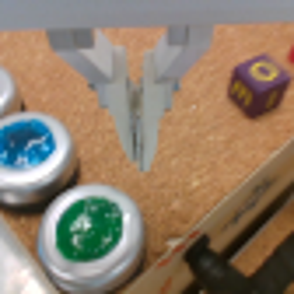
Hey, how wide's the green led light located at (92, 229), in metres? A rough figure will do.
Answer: 0.04 metres
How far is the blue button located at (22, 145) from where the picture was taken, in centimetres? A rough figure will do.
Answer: 26 centimetres
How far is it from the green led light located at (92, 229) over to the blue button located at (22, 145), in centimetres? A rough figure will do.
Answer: 8 centimetres
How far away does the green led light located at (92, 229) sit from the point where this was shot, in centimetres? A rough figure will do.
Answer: 23 centimetres
